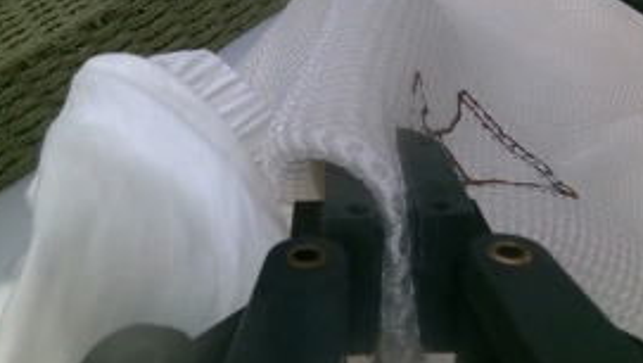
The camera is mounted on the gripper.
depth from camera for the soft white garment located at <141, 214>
Around 17.0 cm.
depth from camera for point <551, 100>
Around 29.6 cm.
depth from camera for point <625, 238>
Around 24.6 cm.
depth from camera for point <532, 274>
Around 6.8 cm.
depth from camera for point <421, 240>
Around 8.2 cm.
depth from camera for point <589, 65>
Around 30.3 cm.
